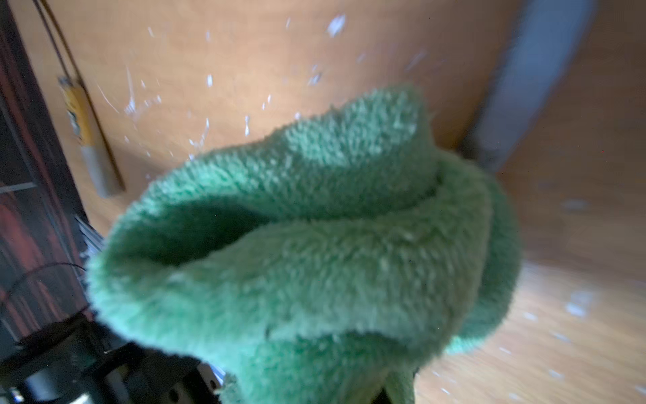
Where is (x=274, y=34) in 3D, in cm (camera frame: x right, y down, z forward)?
(-2.9, -8.6, 12.6)

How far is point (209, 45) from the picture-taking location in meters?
0.154

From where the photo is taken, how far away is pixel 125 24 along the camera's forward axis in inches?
7.88

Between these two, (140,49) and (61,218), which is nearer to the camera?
(140,49)

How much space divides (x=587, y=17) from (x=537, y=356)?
0.406ft

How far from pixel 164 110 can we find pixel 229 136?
0.297 ft

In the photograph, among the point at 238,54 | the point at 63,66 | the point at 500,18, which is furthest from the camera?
the point at 63,66

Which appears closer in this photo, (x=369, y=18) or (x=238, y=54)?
(x=369, y=18)

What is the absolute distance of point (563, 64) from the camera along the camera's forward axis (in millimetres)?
73

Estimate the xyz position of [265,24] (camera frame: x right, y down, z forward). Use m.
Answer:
(-0.034, -0.092, 0.127)

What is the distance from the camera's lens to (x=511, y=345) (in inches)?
4.21

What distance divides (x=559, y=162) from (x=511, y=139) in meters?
0.016

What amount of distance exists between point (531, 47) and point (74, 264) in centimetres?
81.0

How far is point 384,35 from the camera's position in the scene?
0.098 metres

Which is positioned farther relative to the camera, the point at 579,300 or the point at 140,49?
the point at 140,49

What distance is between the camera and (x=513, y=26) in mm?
77

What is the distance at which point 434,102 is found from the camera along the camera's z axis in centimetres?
9.5

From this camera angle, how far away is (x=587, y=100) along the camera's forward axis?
0.073 meters

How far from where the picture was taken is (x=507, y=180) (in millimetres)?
90

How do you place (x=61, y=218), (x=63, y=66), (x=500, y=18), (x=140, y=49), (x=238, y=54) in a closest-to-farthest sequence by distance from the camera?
(x=500, y=18), (x=238, y=54), (x=140, y=49), (x=63, y=66), (x=61, y=218)

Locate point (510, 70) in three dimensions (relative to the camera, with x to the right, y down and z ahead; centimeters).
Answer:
(6.6, -4.3, 8.0)

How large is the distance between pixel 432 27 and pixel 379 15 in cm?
2.3
